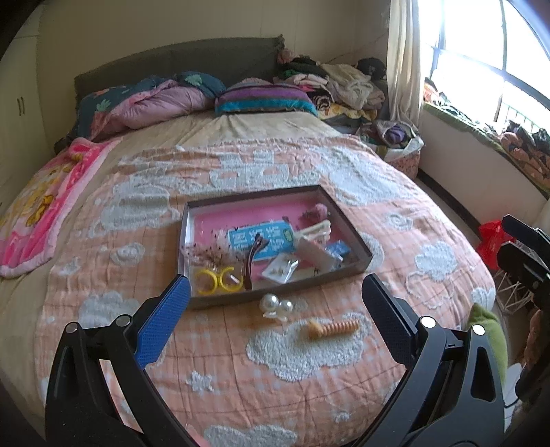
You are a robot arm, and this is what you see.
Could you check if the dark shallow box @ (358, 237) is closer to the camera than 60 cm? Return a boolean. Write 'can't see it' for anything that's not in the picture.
true

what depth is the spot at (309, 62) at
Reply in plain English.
The depth is 157.9 cm.

